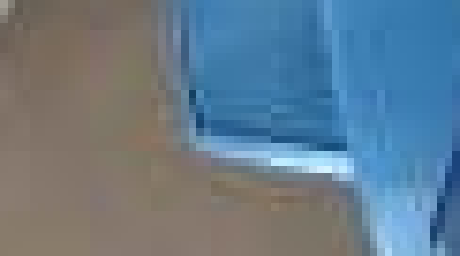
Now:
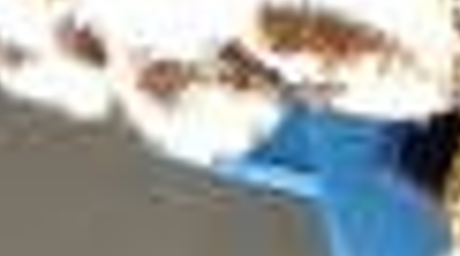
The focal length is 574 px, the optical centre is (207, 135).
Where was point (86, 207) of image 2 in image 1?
[161, 201]
